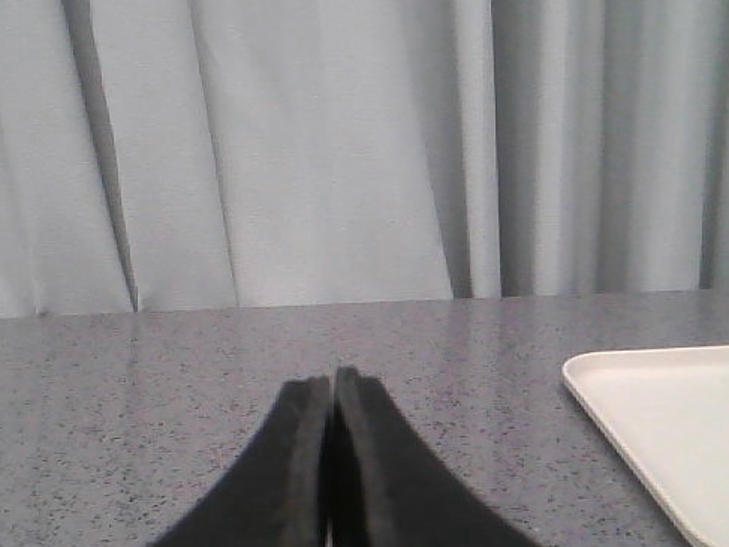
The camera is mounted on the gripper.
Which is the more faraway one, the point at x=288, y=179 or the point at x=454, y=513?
the point at x=288, y=179

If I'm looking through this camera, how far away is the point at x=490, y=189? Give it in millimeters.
~636 millimeters

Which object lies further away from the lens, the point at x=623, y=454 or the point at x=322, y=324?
the point at x=322, y=324

